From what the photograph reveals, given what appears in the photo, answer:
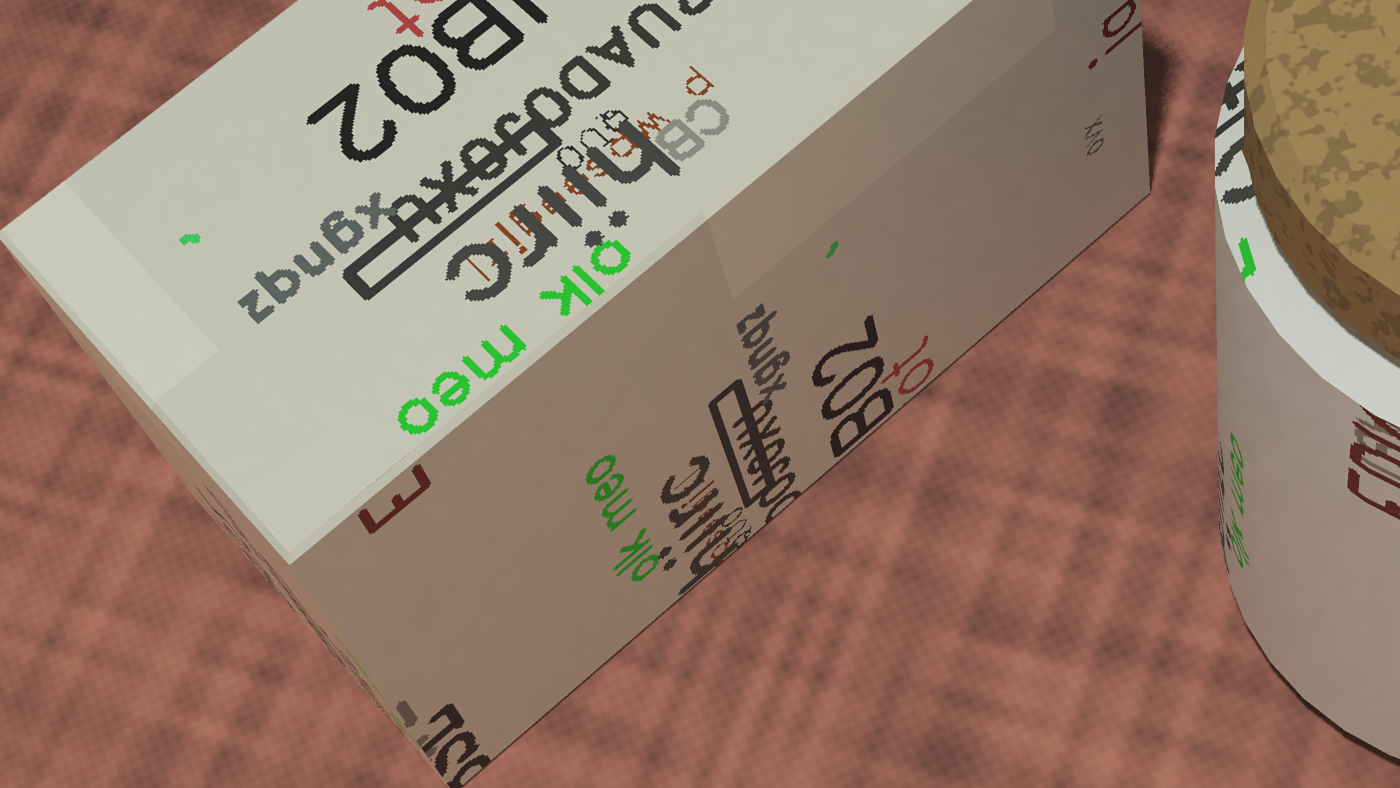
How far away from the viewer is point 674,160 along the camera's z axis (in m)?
0.300

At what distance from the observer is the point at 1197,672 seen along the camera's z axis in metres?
0.336

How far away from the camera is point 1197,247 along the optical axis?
0.365m

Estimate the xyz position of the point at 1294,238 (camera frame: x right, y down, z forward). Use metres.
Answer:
(0.055, -0.015, 0.250)

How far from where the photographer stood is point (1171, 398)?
355 millimetres

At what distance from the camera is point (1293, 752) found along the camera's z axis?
0.329m

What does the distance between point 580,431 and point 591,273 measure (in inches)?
0.86

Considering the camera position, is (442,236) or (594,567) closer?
(442,236)

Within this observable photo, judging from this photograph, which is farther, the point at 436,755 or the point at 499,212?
the point at 436,755

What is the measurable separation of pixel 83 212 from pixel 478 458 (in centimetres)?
5.7

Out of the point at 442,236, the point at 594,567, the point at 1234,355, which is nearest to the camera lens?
the point at 1234,355

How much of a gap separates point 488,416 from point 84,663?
10.0 centimetres

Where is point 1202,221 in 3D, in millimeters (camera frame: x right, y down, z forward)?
(69, -24, 367)

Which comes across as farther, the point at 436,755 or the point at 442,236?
the point at 436,755

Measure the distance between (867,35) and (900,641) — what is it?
8.4 centimetres

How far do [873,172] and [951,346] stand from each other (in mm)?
50

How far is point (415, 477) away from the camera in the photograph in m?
0.290

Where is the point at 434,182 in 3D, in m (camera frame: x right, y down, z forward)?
(-0.030, -0.024, 0.304)

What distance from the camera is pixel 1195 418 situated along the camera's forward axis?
0.353m

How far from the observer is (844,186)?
0.312 m

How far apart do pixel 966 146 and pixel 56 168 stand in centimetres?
15.3

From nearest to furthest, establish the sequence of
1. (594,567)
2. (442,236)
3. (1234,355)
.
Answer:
(1234,355), (442,236), (594,567)

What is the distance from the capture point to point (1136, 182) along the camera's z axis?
0.365m
